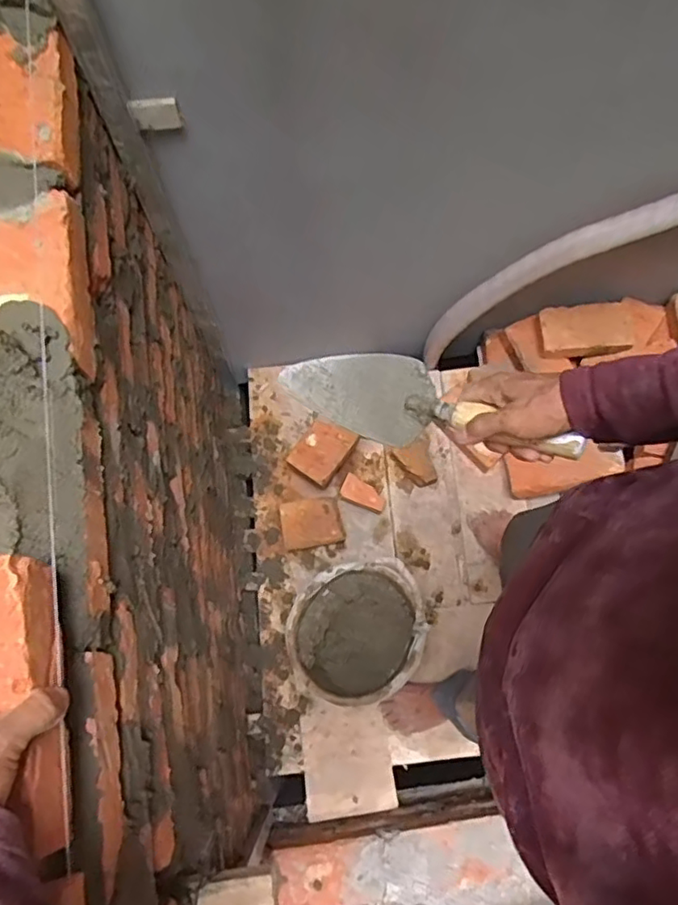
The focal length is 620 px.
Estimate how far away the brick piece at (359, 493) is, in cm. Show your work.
Edges: (341, 485), (385, 506)
Physical size ≈ 10.7 cm
Size in the image = √((385 − 341)² + (506 − 485)²) = 49 px
Distance = focal length × physical size ÷ size in the image = 620 × 10.7 ÷ 49 = 135.4 cm
